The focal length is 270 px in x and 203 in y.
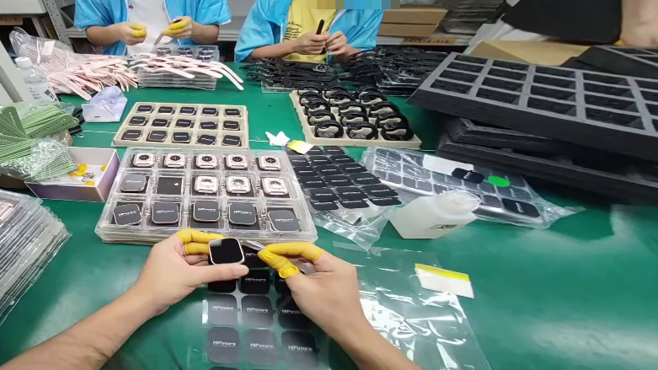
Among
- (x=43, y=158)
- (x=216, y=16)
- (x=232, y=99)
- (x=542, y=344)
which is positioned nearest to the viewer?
(x=43, y=158)

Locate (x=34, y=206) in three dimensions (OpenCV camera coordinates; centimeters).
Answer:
(-31.6, 3.6, 20.0)

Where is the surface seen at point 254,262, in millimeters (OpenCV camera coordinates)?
(-84, 132, 349)

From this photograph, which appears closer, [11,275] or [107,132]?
[11,275]

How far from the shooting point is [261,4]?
0.940 metres

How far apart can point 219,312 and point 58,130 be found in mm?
470

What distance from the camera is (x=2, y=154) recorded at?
226 millimetres

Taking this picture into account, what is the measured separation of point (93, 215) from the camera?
0.321 metres

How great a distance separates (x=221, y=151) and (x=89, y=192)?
26.1 cm

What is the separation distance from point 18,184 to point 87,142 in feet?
0.617

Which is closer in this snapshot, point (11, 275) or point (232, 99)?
point (11, 275)

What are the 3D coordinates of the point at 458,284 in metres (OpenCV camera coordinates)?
(0.149, 0.174, 0.494)

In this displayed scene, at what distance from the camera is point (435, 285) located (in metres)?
0.478

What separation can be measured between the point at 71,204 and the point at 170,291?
0.270 m

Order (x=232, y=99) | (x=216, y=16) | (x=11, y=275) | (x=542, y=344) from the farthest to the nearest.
1. (x=216, y=16)
2. (x=232, y=99)
3. (x=542, y=344)
4. (x=11, y=275)

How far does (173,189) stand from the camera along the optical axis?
1.220 feet

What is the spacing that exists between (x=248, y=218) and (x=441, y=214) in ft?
0.838

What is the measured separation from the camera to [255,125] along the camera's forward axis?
0.662 meters

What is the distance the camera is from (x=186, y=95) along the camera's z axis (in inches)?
28.12

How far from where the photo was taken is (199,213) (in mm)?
357

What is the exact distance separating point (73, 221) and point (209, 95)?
61.3 centimetres

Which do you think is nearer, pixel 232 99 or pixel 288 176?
pixel 288 176

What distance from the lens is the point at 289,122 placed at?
2.345 feet
